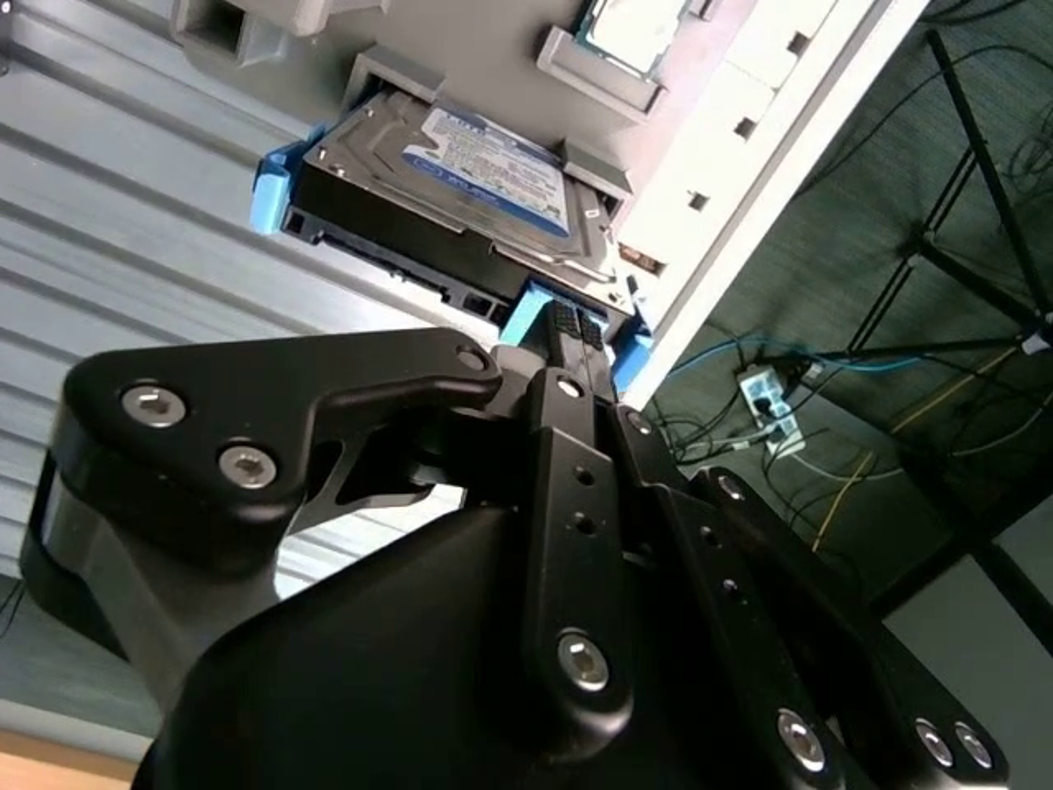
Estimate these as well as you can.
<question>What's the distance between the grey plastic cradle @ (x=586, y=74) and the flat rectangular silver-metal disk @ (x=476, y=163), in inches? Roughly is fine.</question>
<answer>4 inches</answer>
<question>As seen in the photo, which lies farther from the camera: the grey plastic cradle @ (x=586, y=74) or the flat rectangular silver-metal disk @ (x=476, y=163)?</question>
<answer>The grey plastic cradle</answer>
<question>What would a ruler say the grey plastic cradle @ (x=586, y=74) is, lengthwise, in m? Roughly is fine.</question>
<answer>0.05 meters</answer>
